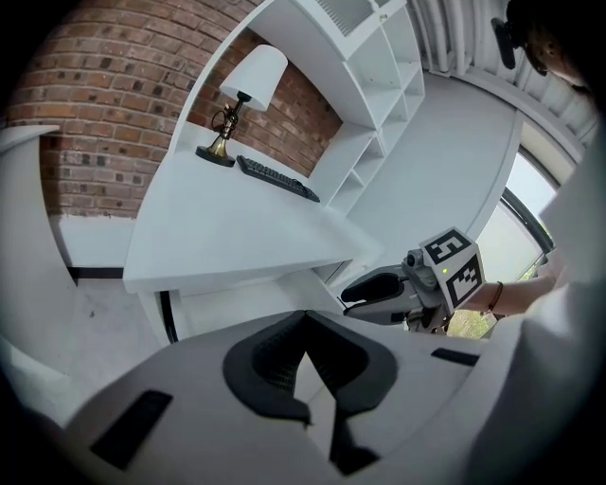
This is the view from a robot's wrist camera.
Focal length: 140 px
> Is the spot at pixel (x=182, y=262) in front of the spot at pixel (x=360, y=207), as seen from the camera?
Yep
> What is the direct line distance between the spot at pixel (x=182, y=262) and the spot at pixel (x=200, y=283), in mm? No need to be exact.
21
> Guess how far the spot at pixel (x=399, y=239) is from the lens. In mm, please. No need to be exact.
952
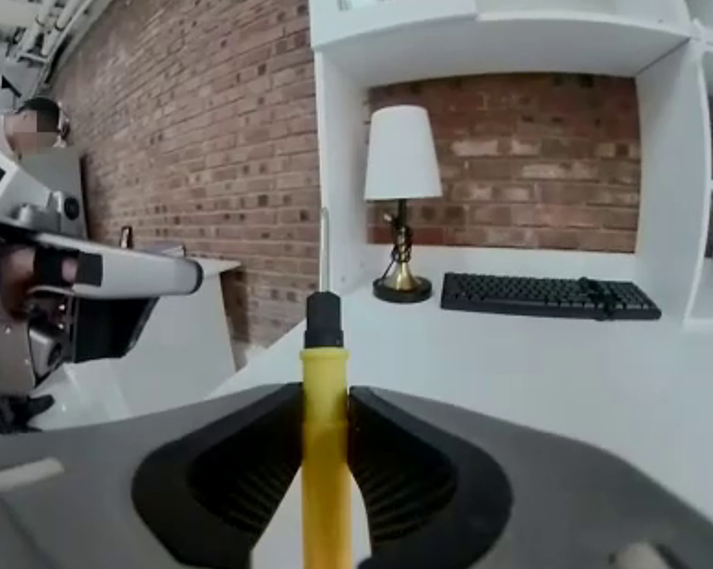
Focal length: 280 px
> Is the spot at pixel (x=214, y=241) in front of the spot at pixel (x=287, y=61), as seen from the camera?
Nope
> What is the direct line distance between the spot at pixel (x=131, y=37) and the spot at pixel (x=155, y=153), in mm? No need to be exact.
827
> Guess how far the spot at pixel (x=131, y=37) is from the lens. In mm, please. No need to be exact.
915
